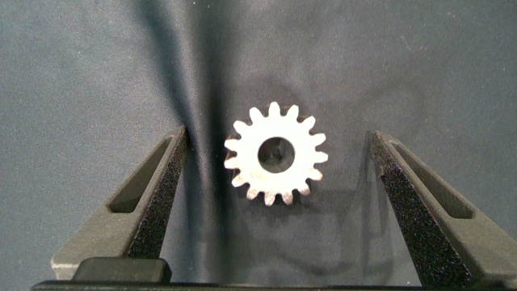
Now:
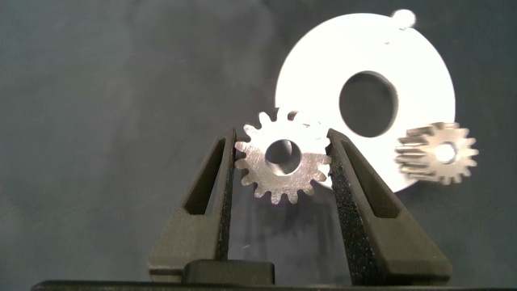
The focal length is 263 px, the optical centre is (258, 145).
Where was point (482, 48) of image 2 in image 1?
out of view
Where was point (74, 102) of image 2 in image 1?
[340, 53]
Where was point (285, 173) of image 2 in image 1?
moved
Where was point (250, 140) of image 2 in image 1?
moved
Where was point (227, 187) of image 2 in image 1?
on the gripper
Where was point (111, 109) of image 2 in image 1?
[386, 79]
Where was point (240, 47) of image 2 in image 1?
out of view
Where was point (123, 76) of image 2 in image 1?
[417, 35]
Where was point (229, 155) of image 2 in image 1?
on the gripper
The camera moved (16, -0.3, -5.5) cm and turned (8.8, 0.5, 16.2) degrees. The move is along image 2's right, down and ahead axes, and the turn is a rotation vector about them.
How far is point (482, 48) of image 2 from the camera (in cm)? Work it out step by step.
In image 1: out of view, so can't triangulate
Depth ≈ 21.8 cm
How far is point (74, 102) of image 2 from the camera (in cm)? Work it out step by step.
In image 1: (340, 53)
Lens distortion: small
With the camera's turn undone = (340, 53) rotated by (-8.8, -0.5, -16.2) degrees = (312, 78)
Parallax in x = 312 - 74 = 238 px
Pixels from centre = 312 - 258 = 54 px
Depth = (focal length * move right - pixels from centre * move ahead) / parallax = (263 * 16 - 54 * (-5.5)) / 238 = (4208 - (-297)) / 238 = 4505 / 238 = 18.9 cm
